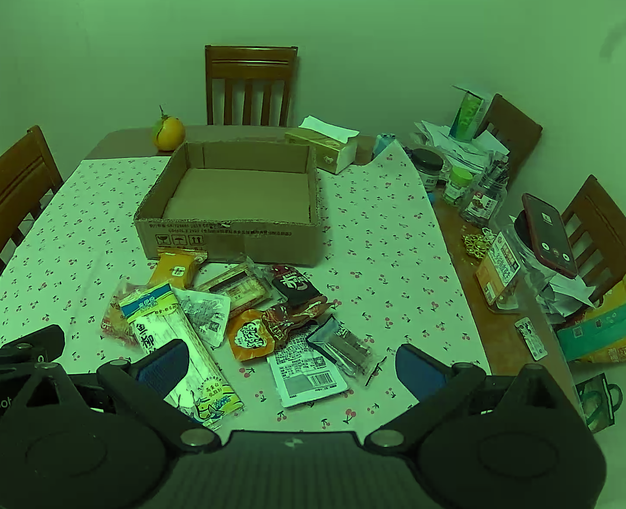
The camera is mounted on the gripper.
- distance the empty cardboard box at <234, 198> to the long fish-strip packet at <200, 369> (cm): 31
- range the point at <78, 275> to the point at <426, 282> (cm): 54
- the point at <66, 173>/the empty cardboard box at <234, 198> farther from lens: point at <66, 173>
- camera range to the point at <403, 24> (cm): 111
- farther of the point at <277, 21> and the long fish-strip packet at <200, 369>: point at <277, 21>
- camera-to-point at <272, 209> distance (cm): 53
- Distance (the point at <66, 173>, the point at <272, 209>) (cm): 171
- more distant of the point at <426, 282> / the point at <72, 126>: point at <72, 126>
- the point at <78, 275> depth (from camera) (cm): 39
